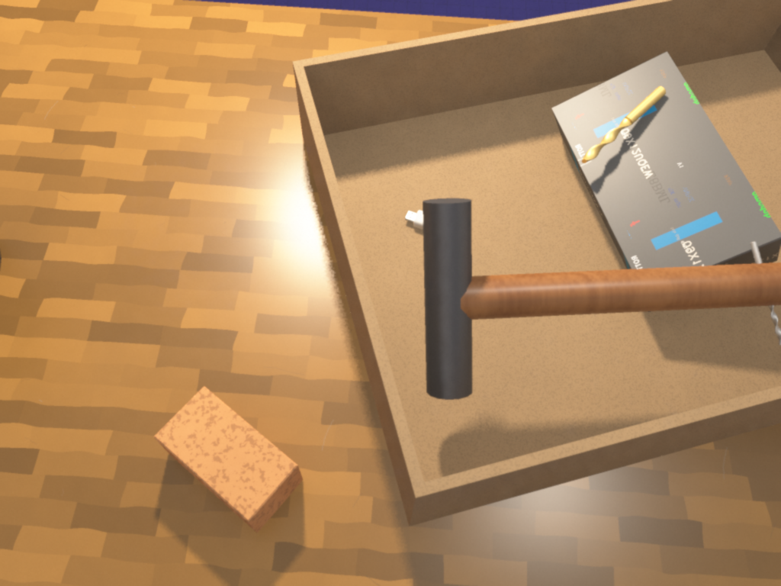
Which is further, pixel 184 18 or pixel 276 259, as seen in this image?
pixel 184 18

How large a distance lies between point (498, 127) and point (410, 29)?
0.129 metres

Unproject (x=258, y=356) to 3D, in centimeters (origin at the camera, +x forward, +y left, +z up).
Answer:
(45.8, 8.5, -4.1)

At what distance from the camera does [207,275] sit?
486 millimetres

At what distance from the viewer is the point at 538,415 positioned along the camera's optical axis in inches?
17.32

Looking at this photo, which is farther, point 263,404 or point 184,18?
point 184,18

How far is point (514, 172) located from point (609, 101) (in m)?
0.082

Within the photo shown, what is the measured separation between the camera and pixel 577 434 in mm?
435

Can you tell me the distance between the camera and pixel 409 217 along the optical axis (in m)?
0.502

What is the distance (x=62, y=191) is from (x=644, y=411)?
16.95 inches

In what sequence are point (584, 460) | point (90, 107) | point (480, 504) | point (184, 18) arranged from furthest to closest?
point (184, 18), point (90, 107), point (480, 504), point (584, 460)

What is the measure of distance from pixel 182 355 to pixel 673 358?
31.8cm

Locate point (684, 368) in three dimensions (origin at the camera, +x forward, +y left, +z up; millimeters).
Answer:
(457, -189, -49)

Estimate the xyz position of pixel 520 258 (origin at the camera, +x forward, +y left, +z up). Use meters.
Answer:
(0.494, -0.090, 0.024)

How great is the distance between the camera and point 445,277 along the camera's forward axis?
382 millimetres

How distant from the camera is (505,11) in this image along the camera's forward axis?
74.80 inches

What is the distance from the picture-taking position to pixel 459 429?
1.425 ft

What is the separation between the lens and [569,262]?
1.617ft

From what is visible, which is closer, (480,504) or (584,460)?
(584,460)

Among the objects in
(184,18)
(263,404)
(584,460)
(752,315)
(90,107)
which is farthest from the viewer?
(184,18)

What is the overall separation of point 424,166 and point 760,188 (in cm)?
24.9

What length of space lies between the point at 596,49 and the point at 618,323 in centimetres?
21.7

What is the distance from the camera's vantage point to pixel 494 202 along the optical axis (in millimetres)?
516
